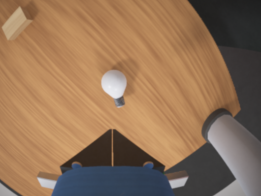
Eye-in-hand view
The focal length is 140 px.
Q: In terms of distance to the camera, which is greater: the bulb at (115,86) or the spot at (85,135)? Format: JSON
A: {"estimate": "spot at (85,135)"}
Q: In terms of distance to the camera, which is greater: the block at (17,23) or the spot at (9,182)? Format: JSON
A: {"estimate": "spot at (9,182)"}
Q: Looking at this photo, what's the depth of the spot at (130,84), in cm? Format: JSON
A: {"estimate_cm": 22.9}
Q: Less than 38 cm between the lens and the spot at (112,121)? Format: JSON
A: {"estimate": true}
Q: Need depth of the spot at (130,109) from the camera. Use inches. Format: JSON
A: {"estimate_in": 9.7}
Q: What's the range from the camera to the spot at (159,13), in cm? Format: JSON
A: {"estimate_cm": 18.6}
